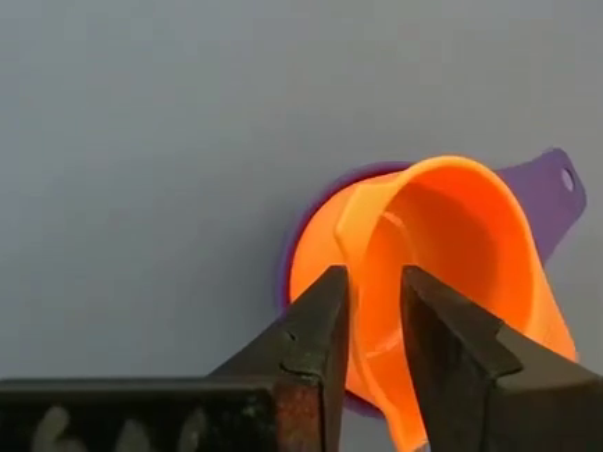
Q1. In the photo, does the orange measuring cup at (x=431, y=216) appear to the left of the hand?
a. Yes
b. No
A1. b

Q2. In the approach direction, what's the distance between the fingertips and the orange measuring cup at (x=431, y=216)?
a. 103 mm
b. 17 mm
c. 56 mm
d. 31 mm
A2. c

